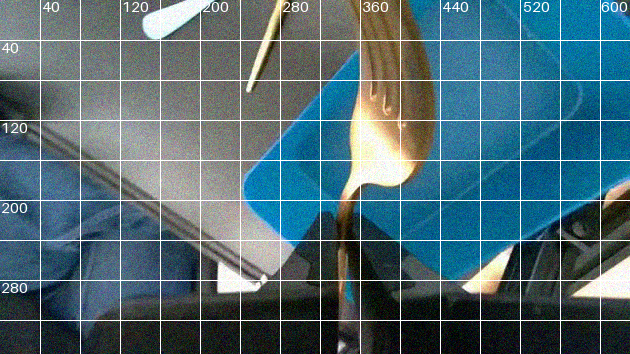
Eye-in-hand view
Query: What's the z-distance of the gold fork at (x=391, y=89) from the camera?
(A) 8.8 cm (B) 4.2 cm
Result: (A) 8.8 cm
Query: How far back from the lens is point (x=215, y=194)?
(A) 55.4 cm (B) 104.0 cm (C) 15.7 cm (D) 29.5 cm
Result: (D) 29.5 cm
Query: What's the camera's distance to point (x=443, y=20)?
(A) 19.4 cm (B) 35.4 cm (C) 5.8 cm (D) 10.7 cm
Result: (A) 19.4 cm
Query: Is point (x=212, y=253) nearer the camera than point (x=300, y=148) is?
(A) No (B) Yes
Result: (A) No
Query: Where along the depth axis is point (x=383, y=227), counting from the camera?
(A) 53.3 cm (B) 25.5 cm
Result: (B) 25.5 cm
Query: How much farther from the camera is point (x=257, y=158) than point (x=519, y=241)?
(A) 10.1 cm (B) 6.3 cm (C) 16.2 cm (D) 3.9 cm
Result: (A) 10.1 cm
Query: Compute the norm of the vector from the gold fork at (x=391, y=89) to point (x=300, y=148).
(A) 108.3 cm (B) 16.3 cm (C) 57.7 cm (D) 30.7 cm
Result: (B) 16.3 cm
